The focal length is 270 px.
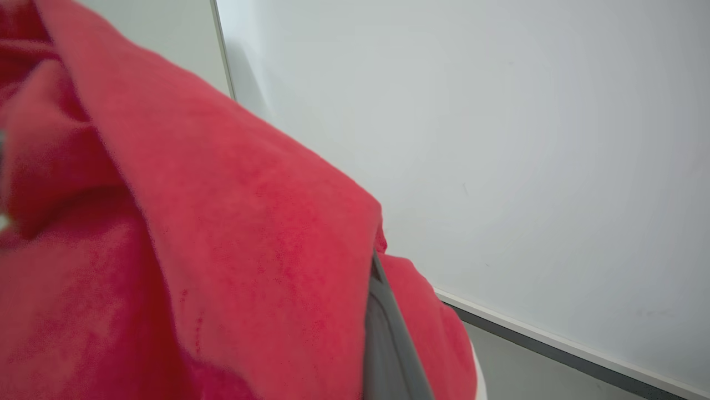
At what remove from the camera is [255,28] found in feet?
1.824

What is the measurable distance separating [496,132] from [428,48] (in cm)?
16.9

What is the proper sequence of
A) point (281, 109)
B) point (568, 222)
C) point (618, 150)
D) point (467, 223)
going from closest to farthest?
point (618, 150) < point (568, 222) < point (467, 223) < point (281, 109)

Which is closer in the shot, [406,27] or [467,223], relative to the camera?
[406,27]

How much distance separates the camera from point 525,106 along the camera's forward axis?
38.9 centimetres

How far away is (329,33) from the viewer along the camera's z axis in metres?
0.489

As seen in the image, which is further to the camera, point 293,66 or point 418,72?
point 293,66

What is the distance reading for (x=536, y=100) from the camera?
37.8 cm

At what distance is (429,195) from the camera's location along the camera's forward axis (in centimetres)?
52.3

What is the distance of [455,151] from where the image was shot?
0.465 metres

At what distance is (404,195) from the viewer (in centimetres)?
55.0

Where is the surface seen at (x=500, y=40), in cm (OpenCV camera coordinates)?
(20.4, -25.3, 37.0)

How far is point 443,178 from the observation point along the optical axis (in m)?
0.496

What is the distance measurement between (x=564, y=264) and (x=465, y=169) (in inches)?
9.14

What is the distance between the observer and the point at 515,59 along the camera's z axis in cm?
37.0

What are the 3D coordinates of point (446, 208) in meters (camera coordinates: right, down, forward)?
(0.174, -0.026, 0.516)

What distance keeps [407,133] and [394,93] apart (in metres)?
0.071

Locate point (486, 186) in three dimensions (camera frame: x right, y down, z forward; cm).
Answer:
(22.6, -6.0, 46.4)

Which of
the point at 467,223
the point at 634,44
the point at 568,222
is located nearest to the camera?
the point at 634,44

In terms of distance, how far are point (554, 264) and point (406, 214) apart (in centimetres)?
27.4

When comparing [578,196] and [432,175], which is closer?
[578,196]

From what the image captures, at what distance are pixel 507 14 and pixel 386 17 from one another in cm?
18.2

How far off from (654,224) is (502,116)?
26.1cm
